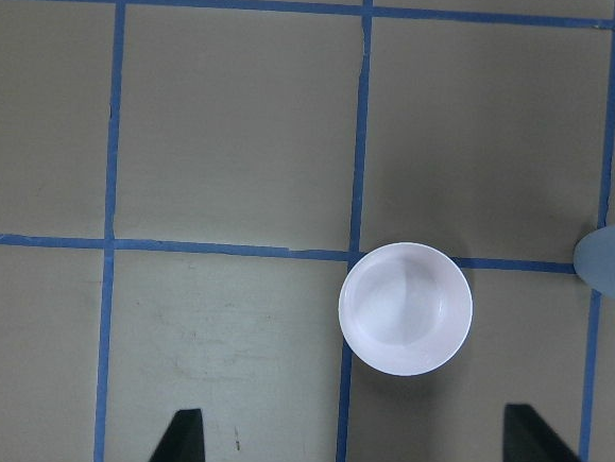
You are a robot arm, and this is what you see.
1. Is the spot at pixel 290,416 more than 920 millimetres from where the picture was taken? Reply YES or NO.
NO
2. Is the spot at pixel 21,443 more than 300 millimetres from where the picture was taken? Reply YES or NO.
YES
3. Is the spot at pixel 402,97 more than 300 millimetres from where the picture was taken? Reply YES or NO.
YES
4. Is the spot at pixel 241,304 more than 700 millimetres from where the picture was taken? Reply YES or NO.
NO
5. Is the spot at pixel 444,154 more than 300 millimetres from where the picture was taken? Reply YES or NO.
YES
